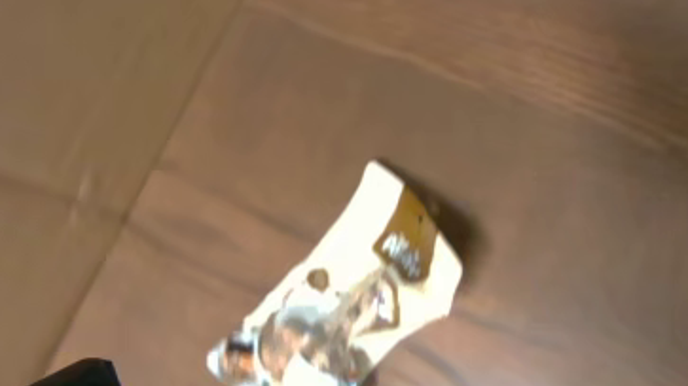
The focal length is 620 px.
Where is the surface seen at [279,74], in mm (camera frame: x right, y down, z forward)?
(-63, -120, 634)

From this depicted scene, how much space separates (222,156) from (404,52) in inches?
8.22

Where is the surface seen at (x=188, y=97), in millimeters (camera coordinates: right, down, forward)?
(-160, -100, 665)

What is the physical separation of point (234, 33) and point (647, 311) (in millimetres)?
486

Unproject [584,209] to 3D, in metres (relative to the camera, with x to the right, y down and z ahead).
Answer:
(0.199, 0.014, 0.490)

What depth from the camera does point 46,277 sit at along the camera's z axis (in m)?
0.61

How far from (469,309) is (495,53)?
0.23 m

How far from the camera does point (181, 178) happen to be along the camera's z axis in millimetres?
645

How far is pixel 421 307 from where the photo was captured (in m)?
0.48

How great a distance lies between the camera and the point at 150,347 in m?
0.61

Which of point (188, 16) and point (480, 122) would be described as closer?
point (480, 122)

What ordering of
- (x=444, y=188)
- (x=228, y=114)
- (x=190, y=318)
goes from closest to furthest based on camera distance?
1. (x=444, y=188)
2. (x=190, y=318)
3. (x=228, y=114)

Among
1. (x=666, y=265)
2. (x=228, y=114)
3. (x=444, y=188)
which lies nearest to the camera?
(x=666, y=265)

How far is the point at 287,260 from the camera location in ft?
1.90

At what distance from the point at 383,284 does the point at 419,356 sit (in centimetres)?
7.3

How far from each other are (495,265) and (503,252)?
0.042ft

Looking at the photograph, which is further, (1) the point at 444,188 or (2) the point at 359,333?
(1) the point at 444,188

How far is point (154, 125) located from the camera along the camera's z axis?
643 millimetres

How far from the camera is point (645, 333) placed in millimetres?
451

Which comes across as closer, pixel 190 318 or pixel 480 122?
pixel 480 122

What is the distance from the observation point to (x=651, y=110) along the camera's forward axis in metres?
0.49

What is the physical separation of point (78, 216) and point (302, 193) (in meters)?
0.21

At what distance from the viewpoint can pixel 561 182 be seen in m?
0.50
